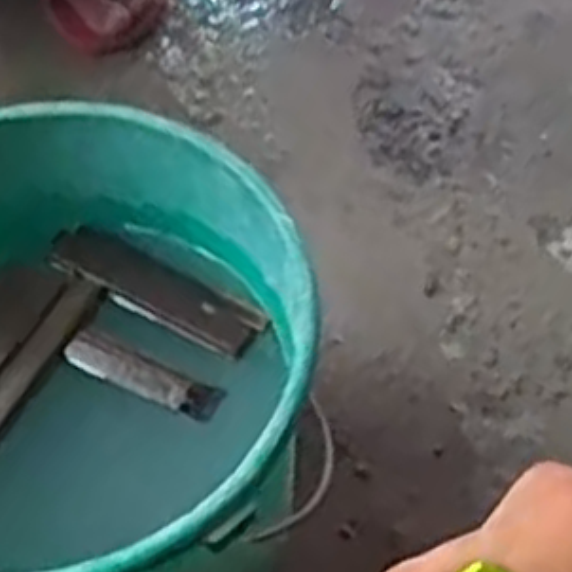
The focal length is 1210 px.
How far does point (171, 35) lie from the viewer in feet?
3.444

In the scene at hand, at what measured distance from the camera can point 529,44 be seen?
104.3 cm

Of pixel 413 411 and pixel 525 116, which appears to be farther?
pixel 525 116

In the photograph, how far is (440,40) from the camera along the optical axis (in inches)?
41.40

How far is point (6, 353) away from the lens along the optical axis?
703 millimetres

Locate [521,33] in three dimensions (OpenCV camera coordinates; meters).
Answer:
(0.206, -0.221, 1.054)

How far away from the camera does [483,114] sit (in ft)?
3.276

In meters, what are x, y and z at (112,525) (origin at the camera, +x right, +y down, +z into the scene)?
(-0.095, 0.131, 0.668)

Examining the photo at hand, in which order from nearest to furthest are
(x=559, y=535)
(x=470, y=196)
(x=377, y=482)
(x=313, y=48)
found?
(x=559, y=535)
(x=377, y=482)
(x=470, y=196)
(x=313, y=48)

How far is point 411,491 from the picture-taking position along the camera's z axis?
818 millimetres

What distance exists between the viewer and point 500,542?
0.956 feet

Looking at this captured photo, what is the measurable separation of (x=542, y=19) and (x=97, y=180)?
20.12 inches

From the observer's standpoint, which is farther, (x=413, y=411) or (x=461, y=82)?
(x=461, y=82)

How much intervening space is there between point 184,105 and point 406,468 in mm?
376

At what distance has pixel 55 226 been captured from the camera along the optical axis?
74.2cm

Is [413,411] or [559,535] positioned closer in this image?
[559,535]

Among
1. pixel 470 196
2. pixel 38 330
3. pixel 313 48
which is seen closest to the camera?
pixel 38 330

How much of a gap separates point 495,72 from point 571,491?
770 mm

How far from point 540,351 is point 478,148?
196 mm

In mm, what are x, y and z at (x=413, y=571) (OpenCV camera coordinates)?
(32, 71, 299)

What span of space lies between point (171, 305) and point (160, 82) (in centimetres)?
36.2

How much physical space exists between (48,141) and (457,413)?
1.123 feet

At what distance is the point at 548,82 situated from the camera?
1026 millimetres
